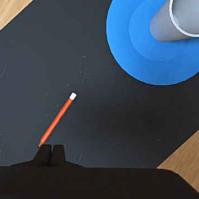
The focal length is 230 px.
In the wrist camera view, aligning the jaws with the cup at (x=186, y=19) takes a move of nineteen centimetres to the right and fourteen centimetres up.
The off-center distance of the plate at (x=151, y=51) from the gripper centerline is fifteen centimetres to the right.
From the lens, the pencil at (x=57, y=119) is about thirty-seven centimetres away.
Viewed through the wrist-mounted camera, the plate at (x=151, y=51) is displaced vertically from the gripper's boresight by nine centimetres up.
